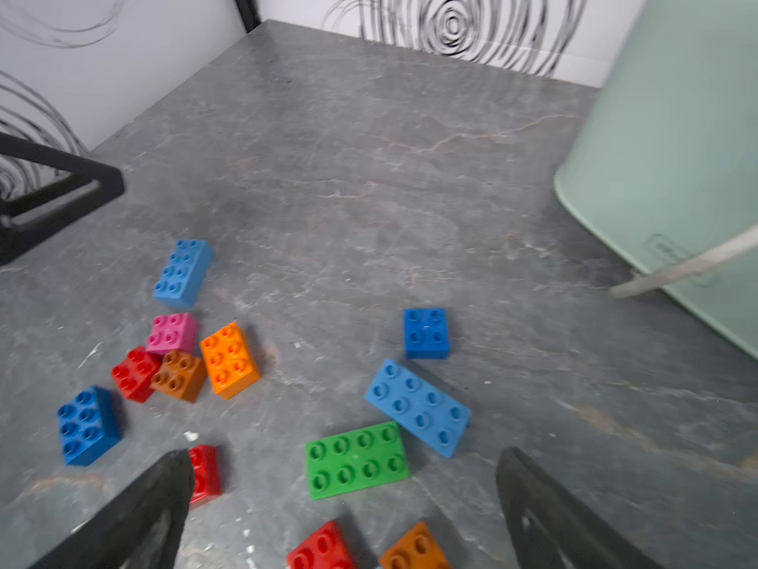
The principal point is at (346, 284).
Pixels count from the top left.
I'm trying to figure out where the red square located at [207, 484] is compared to the tips of the gripper fingers. Can you give me x, y, z in inches? The axes follow the camera: x forward, y left, z up. (4.9, 3.7, -3.1)
